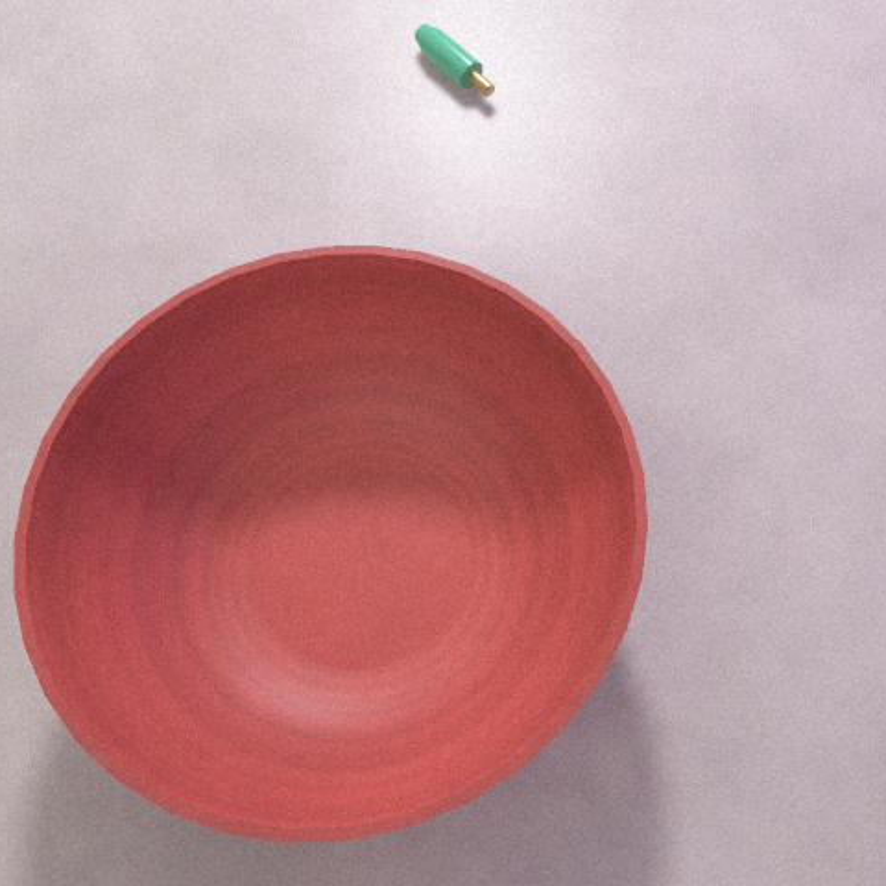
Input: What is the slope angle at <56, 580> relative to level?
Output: 70°
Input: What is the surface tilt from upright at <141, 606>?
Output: 45°
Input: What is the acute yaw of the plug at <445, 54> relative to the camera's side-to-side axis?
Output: 49°
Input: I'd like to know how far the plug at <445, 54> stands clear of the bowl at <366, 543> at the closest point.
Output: 114 millimetres
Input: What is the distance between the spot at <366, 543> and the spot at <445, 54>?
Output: 195 millimetres
